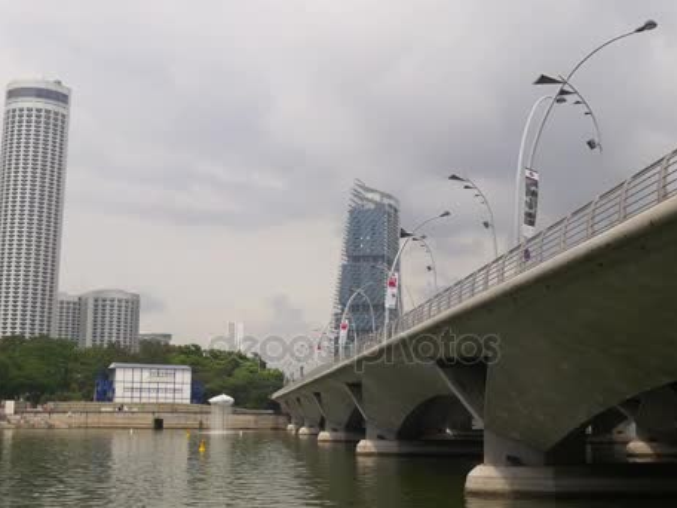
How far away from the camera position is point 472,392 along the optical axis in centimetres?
3904

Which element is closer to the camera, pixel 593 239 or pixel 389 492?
pixel 593 239

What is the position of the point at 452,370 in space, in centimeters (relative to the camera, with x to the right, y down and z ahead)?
(485, 498, 3908)

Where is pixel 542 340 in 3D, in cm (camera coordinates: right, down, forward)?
(642, 273, 2871)

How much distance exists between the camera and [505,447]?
3409 centimetres

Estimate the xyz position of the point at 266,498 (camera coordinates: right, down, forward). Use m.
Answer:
(-2.61, 8.85, 33.27)

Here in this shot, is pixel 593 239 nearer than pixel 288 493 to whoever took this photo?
Yes

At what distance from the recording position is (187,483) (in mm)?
38827

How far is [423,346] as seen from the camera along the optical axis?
4041cm

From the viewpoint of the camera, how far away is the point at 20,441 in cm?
7770

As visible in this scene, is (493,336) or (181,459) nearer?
(493,336)

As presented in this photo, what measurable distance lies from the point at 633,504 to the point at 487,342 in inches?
288

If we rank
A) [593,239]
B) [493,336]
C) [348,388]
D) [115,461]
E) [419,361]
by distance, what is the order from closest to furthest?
1. [593,239]
2. [493,336]
3. [419,361]
4. [115,461]
5. [348,388]

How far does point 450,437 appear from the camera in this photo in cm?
7118

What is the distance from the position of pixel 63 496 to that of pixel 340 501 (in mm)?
9800

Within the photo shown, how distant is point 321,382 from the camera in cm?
7935

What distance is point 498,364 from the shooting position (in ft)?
108

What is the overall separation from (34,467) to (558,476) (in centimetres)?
2736

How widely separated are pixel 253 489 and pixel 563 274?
1804 cm

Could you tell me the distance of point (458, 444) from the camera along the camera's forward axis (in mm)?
62656

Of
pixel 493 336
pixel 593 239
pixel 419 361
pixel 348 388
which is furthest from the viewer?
pixel 348 388

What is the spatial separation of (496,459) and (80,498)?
1499cm

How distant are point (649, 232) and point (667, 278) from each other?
189cm
